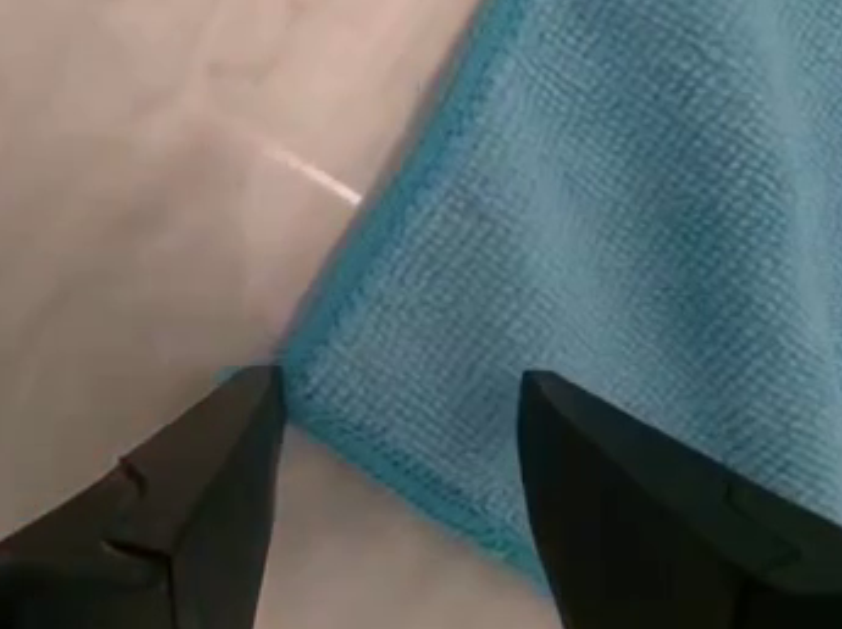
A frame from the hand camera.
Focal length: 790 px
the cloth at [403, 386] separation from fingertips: 5mm
